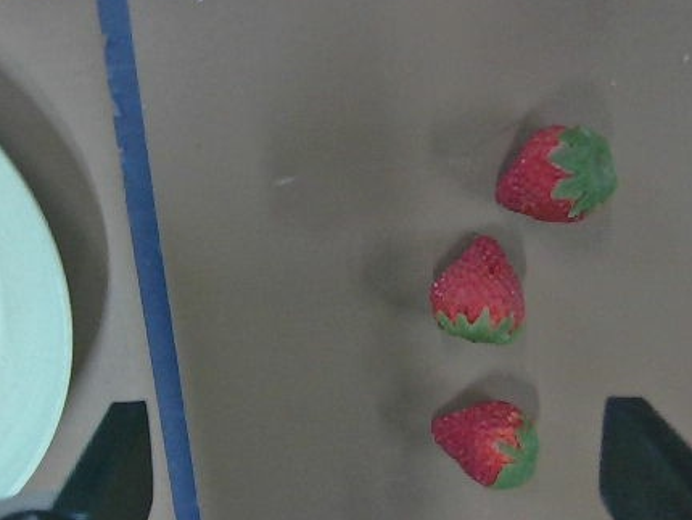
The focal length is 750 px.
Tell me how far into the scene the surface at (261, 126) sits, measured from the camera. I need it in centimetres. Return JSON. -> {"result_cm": 25.1}
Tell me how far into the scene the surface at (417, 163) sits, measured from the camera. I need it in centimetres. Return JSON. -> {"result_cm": 26.0}
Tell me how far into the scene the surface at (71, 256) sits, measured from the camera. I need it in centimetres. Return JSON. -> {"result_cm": 26.0}
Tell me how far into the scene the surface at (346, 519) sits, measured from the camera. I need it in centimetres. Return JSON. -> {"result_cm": 30.8}
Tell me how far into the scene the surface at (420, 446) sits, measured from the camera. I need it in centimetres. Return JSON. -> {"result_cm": 29.9}
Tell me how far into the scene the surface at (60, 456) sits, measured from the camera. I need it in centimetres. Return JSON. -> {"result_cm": 28.7}
